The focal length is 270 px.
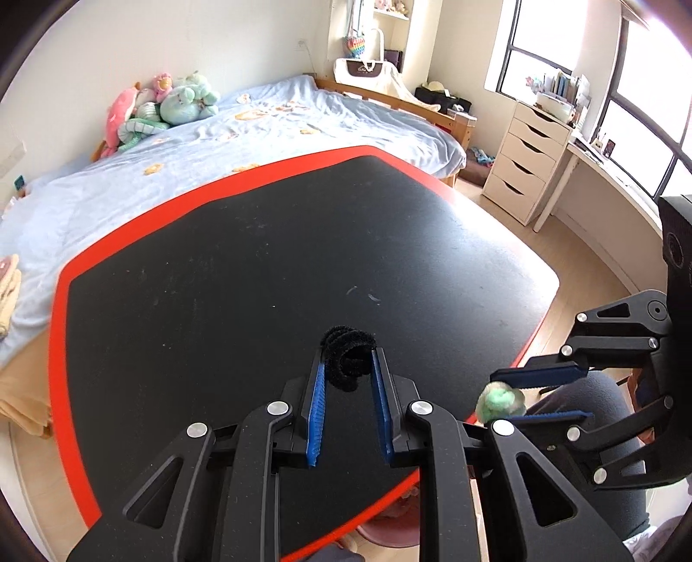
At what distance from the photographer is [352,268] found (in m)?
0.308

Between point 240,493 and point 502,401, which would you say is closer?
point 240,493

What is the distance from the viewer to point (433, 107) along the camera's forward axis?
1246 millimetres

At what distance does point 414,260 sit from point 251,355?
0.222 meters

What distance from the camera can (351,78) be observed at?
47.16 inches

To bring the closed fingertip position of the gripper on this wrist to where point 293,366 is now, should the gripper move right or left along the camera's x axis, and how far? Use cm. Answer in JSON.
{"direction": "left", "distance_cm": 5.0}

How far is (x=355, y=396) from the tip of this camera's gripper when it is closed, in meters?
0.103

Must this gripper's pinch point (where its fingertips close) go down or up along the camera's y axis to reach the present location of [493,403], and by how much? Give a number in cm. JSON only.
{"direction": "down", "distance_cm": 2.1}

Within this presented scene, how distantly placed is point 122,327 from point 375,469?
30.5 centimetres

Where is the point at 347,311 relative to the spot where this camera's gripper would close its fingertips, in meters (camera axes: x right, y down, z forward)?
(-0.002, -0.015, 0.141)

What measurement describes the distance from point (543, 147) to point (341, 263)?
55.05 inches

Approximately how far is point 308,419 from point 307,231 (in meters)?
0.296

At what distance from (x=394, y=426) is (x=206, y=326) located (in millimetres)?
234

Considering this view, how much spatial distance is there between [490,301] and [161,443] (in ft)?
1.269

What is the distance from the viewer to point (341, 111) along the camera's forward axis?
0.956m

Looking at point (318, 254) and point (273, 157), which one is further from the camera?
point (273, 157)

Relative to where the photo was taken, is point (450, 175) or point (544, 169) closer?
point (450, 175)

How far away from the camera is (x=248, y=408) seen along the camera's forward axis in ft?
0.658

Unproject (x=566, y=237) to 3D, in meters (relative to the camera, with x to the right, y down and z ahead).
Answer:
(1.453, -0.367, 1.318)

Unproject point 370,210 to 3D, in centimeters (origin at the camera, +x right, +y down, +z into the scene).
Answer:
(3.1, -12.2, 38.2)

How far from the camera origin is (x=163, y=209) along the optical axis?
35.8 centimetres

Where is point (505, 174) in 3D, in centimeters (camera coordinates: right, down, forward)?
(89.1, -67.7, 122.4)

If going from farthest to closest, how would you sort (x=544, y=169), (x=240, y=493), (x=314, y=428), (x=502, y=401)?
(x=544, y=169)
(x=502, y=401)
(x=314, y=428)
(x=240, y=493)

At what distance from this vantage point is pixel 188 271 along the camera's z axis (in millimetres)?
283

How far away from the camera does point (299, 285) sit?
286 mm

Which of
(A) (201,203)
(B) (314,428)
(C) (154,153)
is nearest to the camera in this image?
(B) (314,428)

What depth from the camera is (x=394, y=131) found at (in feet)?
2.639
